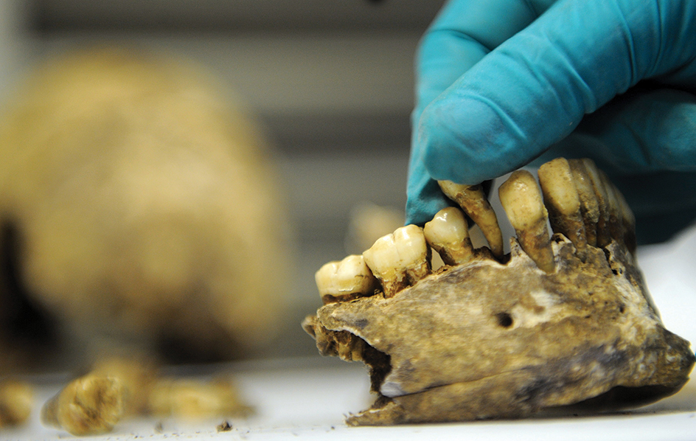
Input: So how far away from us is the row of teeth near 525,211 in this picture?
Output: ~0.108 m
